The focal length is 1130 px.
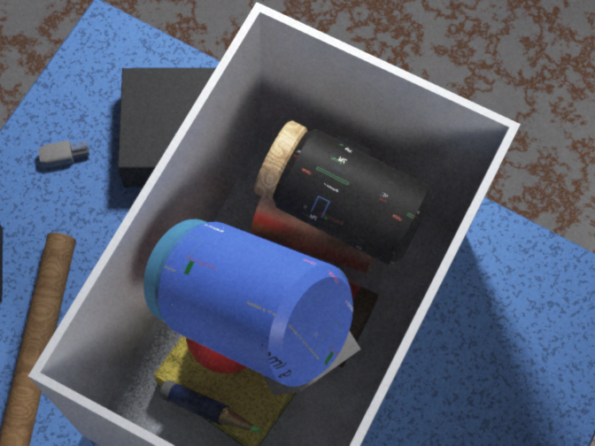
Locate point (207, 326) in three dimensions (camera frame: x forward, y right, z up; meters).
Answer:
(0.717, -0.057, -0.066)

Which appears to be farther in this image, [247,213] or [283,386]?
[247,213]

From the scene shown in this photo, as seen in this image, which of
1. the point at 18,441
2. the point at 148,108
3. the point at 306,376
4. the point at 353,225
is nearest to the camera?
the point at 306,376

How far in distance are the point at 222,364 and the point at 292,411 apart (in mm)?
98

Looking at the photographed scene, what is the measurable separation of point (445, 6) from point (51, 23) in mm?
709

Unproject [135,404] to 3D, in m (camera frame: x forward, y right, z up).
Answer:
(0.908, -0.130, -0.147)

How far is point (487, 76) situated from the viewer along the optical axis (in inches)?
78.84

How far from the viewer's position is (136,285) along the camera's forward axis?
2.689 ft

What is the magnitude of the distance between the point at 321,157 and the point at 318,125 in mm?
124

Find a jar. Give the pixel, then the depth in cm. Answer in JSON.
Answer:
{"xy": [250, 299], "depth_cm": 69.3}

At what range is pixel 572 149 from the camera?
1958 mm

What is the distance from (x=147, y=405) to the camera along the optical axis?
908mm

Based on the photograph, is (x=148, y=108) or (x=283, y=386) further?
(x=148, y=108)

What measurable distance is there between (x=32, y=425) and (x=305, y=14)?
1288mm

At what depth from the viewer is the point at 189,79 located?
964 mm

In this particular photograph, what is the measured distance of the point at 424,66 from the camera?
2006mm

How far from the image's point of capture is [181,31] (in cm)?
201.9

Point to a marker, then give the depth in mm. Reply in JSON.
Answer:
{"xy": [204, 406], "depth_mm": 850}

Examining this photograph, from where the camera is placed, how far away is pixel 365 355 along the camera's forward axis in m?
0.927
